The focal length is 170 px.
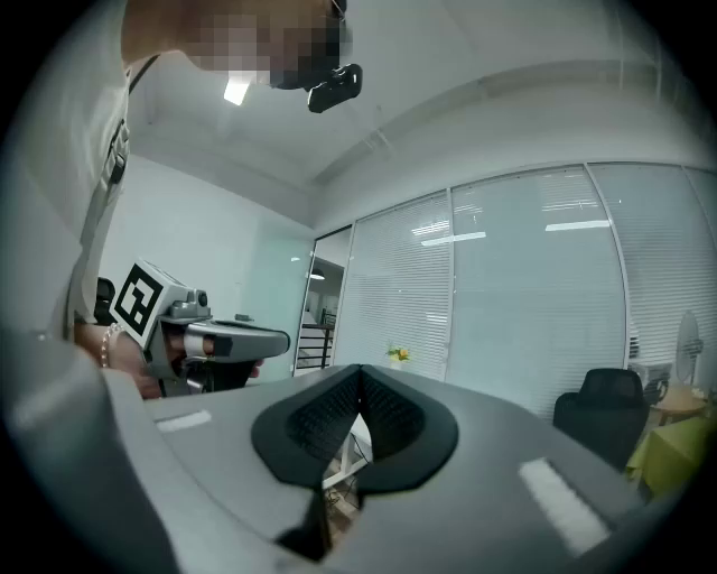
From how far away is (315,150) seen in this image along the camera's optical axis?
214.8cm

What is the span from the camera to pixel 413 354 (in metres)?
1.118

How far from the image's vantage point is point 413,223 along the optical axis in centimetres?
139.1

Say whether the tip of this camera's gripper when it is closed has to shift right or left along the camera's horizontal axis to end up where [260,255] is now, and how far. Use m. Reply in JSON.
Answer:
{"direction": "left", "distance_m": 1.324}

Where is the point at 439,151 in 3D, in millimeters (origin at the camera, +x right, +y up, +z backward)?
(778, 1267, -1301)

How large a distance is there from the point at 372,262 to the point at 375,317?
1.753ft

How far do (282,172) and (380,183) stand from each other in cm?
172.5

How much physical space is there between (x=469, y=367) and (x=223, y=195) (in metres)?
3.105

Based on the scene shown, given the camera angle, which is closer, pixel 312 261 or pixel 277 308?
pixel 277 308

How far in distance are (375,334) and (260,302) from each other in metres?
1.597

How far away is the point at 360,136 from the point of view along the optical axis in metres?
1.837

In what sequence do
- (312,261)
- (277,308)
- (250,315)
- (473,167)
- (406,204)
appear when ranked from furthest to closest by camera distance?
(312,261) → (277,308) → (250,315) → (406,204) → (473,167)

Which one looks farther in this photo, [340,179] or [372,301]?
[340,179]

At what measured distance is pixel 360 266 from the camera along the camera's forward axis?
1742 millimetres

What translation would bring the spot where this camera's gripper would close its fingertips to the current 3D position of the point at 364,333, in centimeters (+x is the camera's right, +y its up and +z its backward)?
(5.6, -40.1, -137.3)

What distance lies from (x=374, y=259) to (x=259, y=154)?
255.0cm

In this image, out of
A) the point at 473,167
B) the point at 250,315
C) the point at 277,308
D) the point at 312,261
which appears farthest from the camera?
the point at 312,261

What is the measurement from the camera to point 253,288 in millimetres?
1997

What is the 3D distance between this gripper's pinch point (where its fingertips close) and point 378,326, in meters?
1.342

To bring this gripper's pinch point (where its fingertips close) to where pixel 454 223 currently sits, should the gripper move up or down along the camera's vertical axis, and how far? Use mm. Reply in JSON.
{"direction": "up", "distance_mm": 491}

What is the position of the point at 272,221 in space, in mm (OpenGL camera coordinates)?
(-1246, 889, -2209)

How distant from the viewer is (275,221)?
223.2 cm

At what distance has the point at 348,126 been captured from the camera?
1.707 meters

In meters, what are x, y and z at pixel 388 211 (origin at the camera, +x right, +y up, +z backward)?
(0.297, 0.735, -1.644)

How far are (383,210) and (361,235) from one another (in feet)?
1.228

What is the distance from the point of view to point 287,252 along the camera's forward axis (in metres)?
2.341

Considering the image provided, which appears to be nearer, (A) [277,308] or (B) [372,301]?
(B) [372,301]
